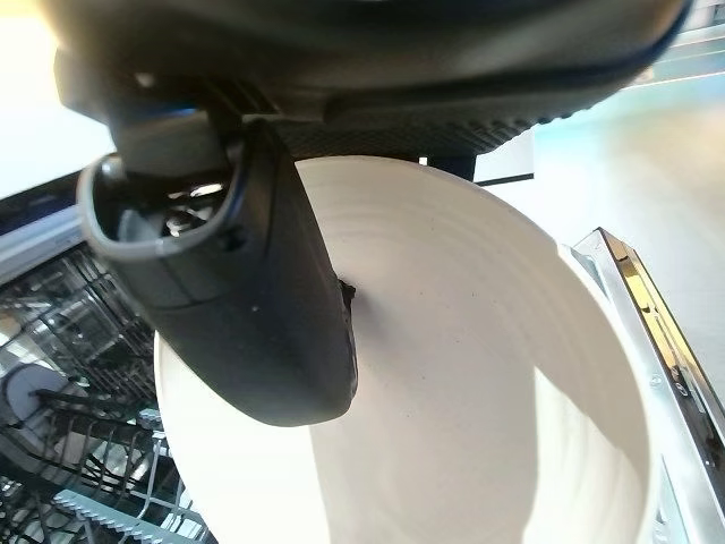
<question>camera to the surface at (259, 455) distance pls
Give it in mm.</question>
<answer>~156 mm</answer>
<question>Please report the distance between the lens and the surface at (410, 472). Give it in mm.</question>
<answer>~141 mm</answer>
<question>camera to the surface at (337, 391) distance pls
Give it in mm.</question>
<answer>~86 mm</answer>
